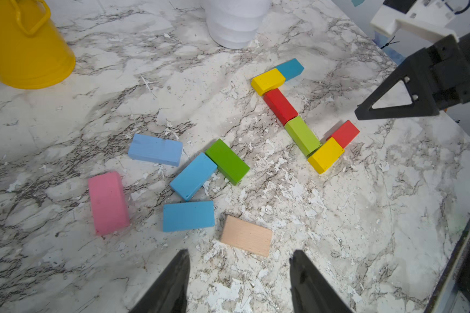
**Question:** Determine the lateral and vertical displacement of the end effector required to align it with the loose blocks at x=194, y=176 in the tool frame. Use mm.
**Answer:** 57 millimeters to the left; 41 millimeters down

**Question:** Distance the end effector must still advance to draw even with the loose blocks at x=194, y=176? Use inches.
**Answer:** 5 inches

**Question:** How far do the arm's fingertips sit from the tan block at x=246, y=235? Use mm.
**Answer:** 130 millimeters

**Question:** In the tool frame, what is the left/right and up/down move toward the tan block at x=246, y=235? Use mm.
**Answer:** 9 millimeters to the right; 92 millimeters down

